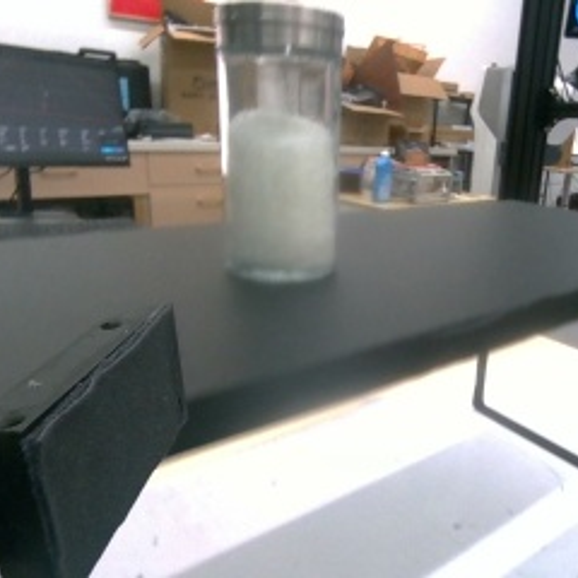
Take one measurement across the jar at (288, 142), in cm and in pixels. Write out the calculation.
Real span ≈ 4.5 cm
Edges: (222, 142), (338, 142)
Apparent span = 338 - 222 = 116 px
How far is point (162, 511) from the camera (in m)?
0.370
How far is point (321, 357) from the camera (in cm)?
14.2
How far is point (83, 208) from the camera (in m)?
2.123
